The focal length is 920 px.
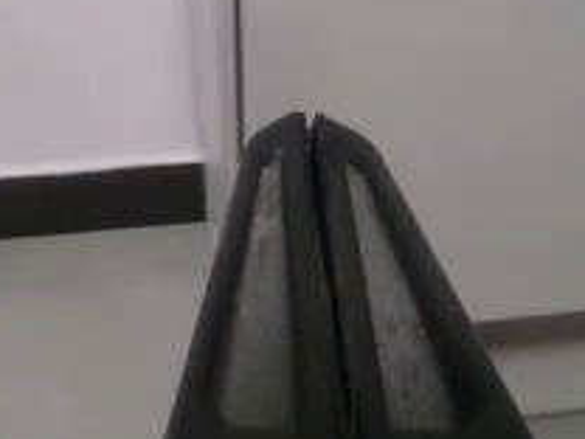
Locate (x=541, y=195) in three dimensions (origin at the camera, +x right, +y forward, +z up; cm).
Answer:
(13.0, 49.7, 1.3)

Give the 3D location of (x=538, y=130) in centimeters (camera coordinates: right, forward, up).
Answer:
(12.0, 46.4, 4.4)

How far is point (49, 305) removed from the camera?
0.684 m

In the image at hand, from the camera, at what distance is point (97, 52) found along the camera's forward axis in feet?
2.090

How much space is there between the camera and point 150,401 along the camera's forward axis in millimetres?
640

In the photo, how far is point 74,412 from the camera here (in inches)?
24.78

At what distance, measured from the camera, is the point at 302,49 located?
40.2 centimetres

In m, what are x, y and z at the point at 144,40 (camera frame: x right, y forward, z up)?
(-0.107, 0.638, 0.126)

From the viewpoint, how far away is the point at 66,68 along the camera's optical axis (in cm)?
64.1

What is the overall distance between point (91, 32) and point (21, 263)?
19.8 cm

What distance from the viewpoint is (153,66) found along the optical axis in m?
0.651

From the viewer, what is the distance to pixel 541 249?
528 mm

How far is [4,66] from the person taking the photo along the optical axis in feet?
2.066
